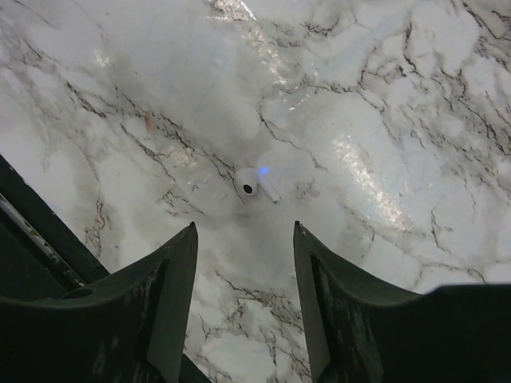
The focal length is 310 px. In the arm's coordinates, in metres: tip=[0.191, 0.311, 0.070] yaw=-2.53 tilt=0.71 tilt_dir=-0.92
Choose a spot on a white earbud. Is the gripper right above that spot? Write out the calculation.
White earbud: at (247, 177)
Spot straight below the gripper: (251, 210)
Offset right in the image ≈ -0.001 m
Offset up in the image ≈ 0.021 m
Image right, in the arm's axes = (cos(yaw), sin(yaw)) = (cos(-2.53), sin(-2.53)) = (-0.819, -0.574)
Image up, in the arm's axes = (-sin(yaw), cos(yaw)) = (0.574, -0.819)
Move = offset right × image right + offset up × image up = -0.001 × (-0.819, -0.574) + 0.021 × (0.574, -0.819) = (0.013, -0.017) m
Goal = tip + move = (0.191, 0.311) + (0.013, -0.017) = (0.204, 0.294) m
Length of the move = √(0.013² + (-0.017)²) = 0.021 m
Lined up (within 0.02 m)? 0.021 ≥ 0.02, so no
